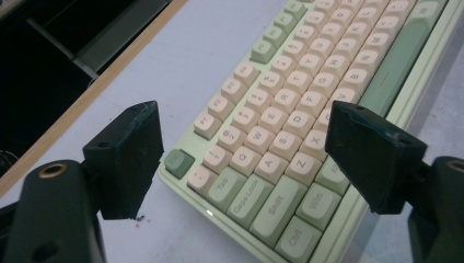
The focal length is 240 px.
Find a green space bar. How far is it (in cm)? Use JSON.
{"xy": [387, 81], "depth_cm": 15.6}
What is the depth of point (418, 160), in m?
0.071
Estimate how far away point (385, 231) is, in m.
0.138
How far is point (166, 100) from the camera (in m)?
0.290
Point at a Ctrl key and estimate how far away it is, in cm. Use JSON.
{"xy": [300, 238], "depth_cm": 12.7}
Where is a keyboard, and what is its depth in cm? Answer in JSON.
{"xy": [354, 52], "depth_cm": 18.1}
